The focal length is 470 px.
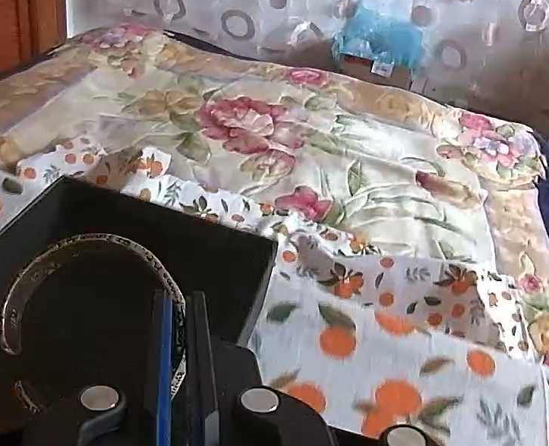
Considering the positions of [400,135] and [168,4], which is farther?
[168,4]

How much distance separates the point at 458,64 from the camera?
178.2 centimetres

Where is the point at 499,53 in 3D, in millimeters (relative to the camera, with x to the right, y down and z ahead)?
(967, -665, 1700)

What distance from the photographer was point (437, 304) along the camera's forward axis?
0.607m

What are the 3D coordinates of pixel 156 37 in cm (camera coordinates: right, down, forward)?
(-34.0, -55.4, 128.8)

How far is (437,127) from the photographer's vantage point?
1.173m

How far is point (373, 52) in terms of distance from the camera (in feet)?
5.755

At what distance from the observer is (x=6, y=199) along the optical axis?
0.974 ft

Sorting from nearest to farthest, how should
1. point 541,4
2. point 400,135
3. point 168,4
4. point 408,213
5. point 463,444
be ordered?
point 463,444, point 408,213, point 400,135, point 541,4, point 168,4

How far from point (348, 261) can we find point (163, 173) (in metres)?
0.332

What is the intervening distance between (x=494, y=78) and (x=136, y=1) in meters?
1.636

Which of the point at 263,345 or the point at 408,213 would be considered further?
the point at 408,213

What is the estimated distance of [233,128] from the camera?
1015mm

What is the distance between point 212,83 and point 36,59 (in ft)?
1.632

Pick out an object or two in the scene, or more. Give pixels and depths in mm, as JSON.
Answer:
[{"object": "silver cuff", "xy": [90, 287], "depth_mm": 218}]

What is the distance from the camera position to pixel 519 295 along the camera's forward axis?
28.73 inches

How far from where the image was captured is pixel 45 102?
895 mm

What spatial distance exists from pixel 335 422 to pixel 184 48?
1.277 metres
